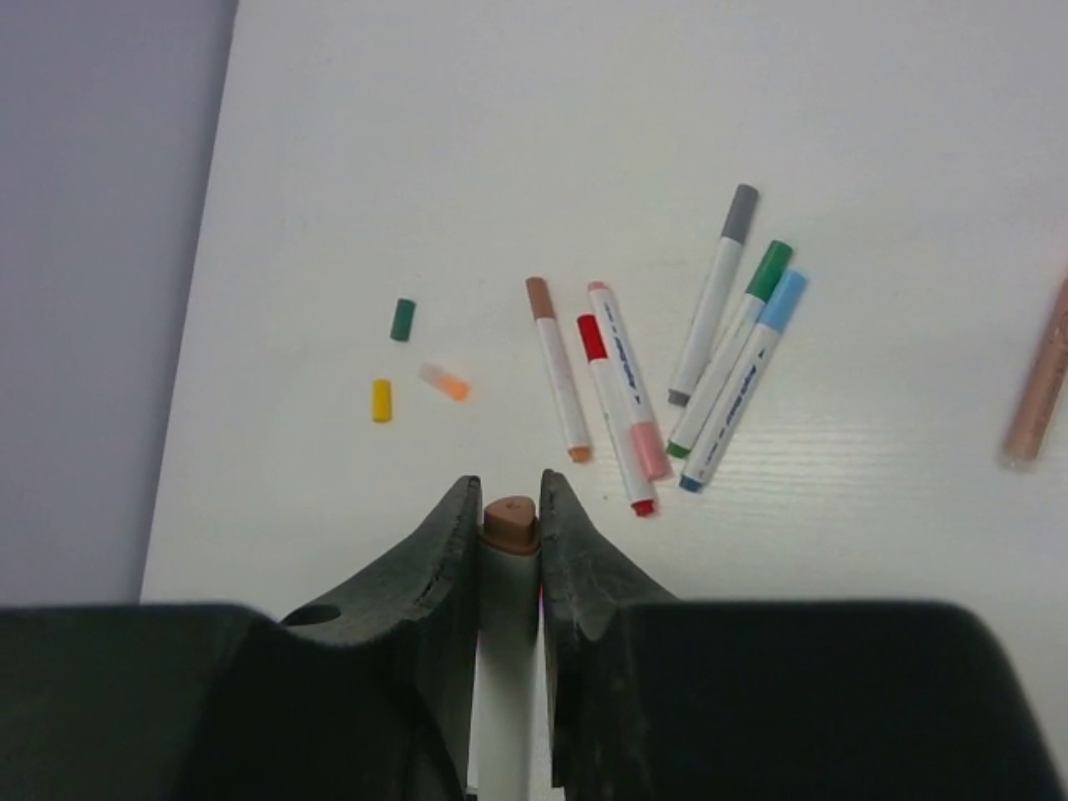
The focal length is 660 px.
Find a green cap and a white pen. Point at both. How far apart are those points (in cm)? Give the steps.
Green cap: pixel (776, 257), depth ≈ 33.0 cm
White pen: pixel (736, 229), depth ≈ 34.6 cm
Difference across the image ≈ 2.4 cm
Depth difference = 34.6 − 33.0 = 1.6 cm
Distance = √(difference across the image² + depth difference²) = √(2.4² + 1.6²) = 2.9 cm
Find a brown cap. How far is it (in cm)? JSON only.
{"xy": [509, 518], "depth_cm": 12.6}
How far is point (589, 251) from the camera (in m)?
0.41
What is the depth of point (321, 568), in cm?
49.8
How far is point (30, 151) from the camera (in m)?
0.58
